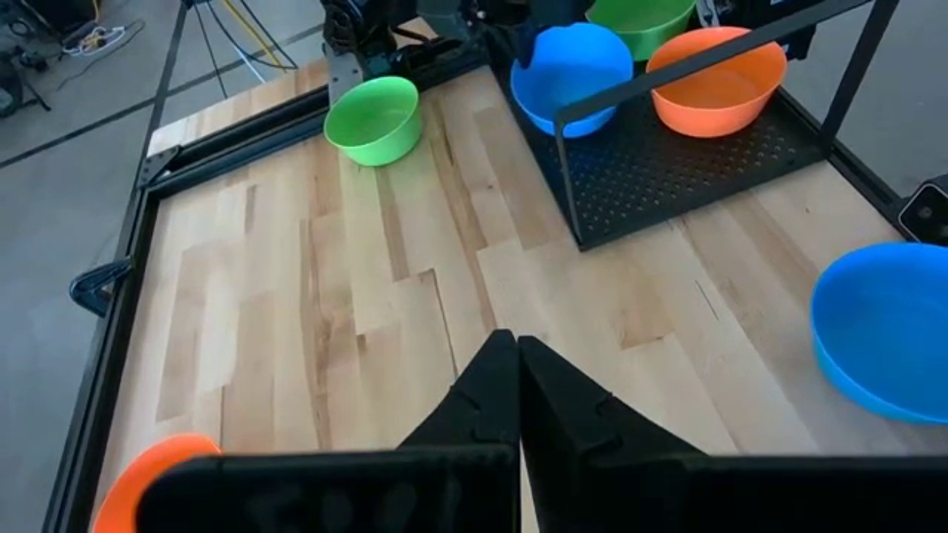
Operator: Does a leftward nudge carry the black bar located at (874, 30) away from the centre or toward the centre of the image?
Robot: toward the centre
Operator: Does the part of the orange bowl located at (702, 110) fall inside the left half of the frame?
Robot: no
